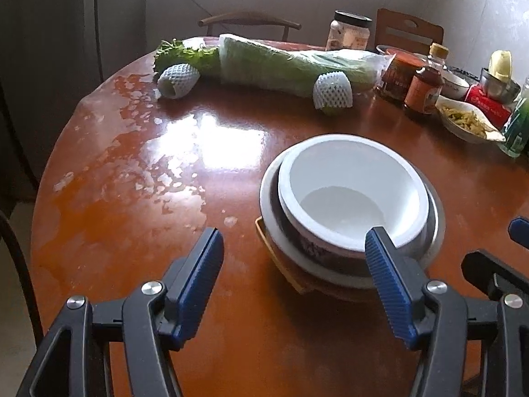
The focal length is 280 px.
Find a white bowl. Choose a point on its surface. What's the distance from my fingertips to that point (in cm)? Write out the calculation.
Where the fingertips would meet: pixel (296, 232), depth ≈ 13.1 cm
White bowl: pixel (341, 185), depth ≈ 23.6 cm
Forward = object depth - fingertip depth = 23.6 - 13.1 = 10.5 cm
Right of the fingertips ≈ 3.8 cm
Down from the fingertips ≈ -1.2 cm
Total distance = sqrt(forward^2 + right^2 + down^2) = sqrt(10.5^2 + 3.8^2 + (-1.2)^2) = 11.2 cm
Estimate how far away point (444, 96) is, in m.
0.63
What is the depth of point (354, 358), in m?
0.17
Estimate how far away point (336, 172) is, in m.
0.23
